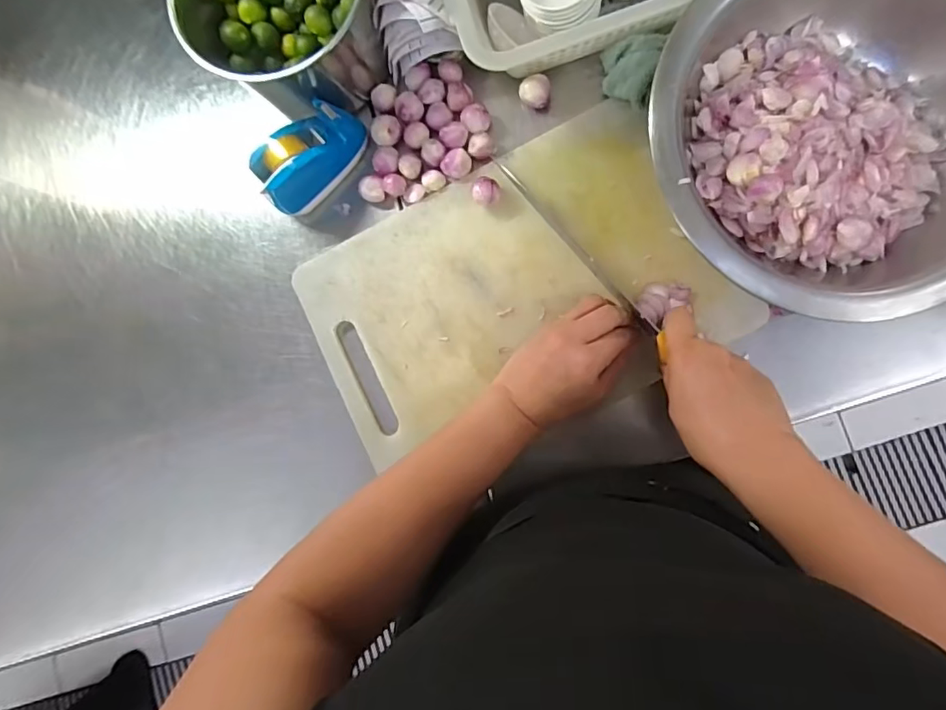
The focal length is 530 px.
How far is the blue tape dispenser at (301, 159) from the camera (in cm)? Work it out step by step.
Opposite edges: (267, 198), (355, 115)
Physical size ≈ 11.7 cm
Apparent size = √((355 - 267)² + (198 - 115)²) = 121 px
Depth = focal length · physical size / apparent size = 530 · 11.7 / 121 = 51.2 cm
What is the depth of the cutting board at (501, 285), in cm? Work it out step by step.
Opposite edges: (336, 387), (675, 219)
Physical size ≈ 36.2 cm
Apparent size = √((675 - 336)² + (387 - 219)²) = 378 px
Depth = focal length · physical size / apparent size = 530 · 36.2 / 378 = 50.8 cm
